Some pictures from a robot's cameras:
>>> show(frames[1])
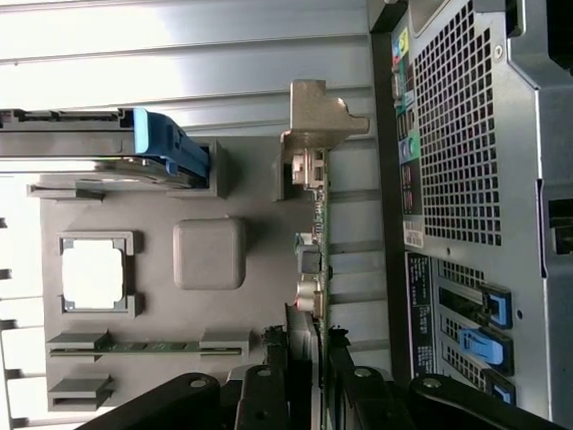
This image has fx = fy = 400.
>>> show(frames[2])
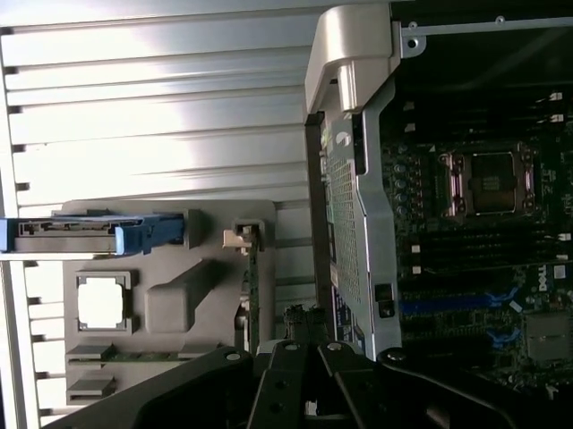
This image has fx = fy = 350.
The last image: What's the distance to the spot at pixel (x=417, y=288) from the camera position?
Roughly 0.350 meters.
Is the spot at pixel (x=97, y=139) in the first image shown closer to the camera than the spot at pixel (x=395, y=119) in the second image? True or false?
True.
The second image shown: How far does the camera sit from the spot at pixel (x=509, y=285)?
Roughly 0.352 meters.
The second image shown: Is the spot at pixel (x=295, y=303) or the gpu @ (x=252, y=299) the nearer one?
The gpu @ (x=252, y=299).
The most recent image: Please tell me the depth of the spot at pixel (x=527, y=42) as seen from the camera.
Roughly 0.232 meters.
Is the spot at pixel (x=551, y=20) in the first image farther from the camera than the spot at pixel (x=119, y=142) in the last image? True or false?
False.
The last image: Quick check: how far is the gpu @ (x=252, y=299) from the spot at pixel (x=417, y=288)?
Roughly 0.167 meters.
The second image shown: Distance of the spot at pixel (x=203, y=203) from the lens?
Roughly 0.361 meters.
